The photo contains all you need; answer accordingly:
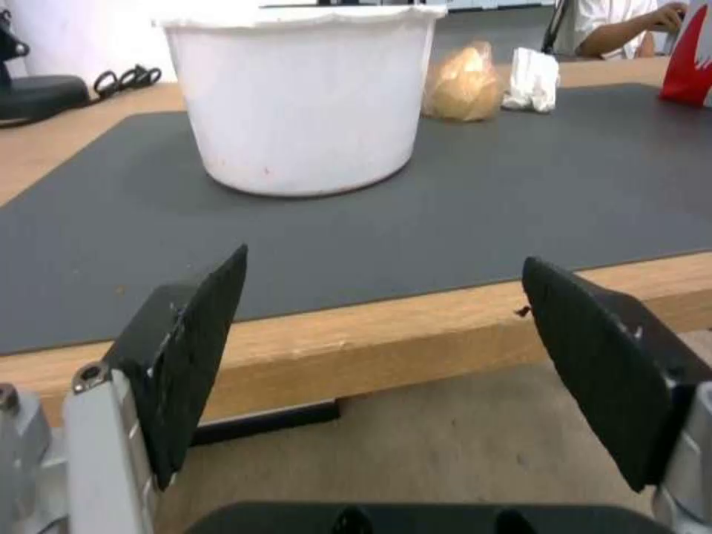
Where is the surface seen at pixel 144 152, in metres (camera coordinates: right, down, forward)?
(-0.203, -0.084, 0.345)

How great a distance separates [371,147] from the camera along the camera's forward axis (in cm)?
25.3

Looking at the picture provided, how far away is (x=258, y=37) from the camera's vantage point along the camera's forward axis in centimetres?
20.0

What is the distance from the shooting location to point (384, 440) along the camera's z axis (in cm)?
104.9

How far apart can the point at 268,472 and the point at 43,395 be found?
3.061 feet

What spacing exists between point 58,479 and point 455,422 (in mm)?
1130

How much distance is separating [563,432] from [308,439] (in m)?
0.75

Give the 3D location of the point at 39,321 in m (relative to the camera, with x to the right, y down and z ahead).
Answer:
(-0.146, 0.018, 0.165)

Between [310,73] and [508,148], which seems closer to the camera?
[310,73]

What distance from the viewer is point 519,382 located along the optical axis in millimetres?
1205

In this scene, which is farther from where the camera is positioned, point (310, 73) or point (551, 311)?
point (310, 73)

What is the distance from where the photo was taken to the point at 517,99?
1.443 ft

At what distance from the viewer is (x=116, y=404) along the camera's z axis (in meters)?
0.07

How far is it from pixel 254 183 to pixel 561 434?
44.19 inches

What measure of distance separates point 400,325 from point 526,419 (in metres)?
1.10

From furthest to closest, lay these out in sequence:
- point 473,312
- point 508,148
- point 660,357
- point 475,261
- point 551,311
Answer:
point 508,148 > point 475,261 > point 473,312 > point 551,311 > point 660,357

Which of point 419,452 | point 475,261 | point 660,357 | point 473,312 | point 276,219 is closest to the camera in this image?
point 660,357

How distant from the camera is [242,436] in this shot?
1069 mm

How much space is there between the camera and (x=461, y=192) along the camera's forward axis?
0.26 metres

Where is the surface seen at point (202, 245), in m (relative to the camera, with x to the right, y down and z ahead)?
(-0.090, -0.010, 0.214)

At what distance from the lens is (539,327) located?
0.11 m
